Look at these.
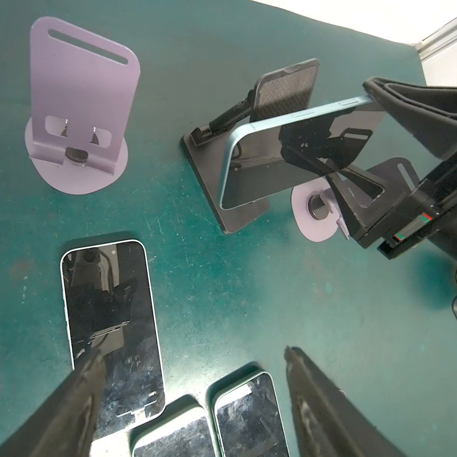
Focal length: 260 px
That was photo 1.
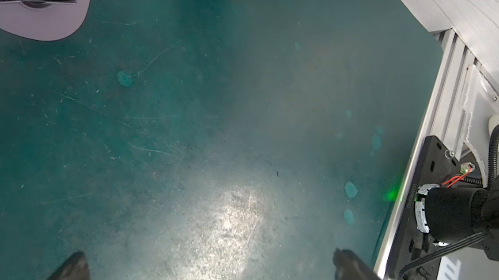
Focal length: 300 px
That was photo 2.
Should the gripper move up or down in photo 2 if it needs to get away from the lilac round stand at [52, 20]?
Down
